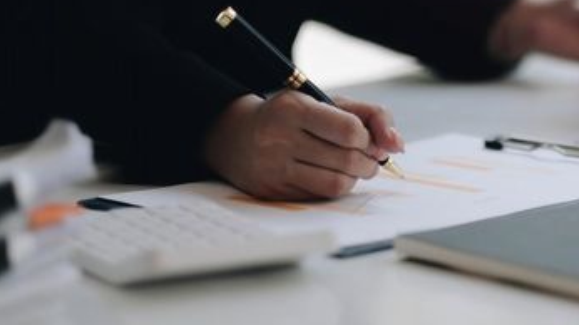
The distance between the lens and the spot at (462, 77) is 1.80m.
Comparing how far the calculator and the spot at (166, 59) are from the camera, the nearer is the calculator.
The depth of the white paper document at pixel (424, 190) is 1.33m.
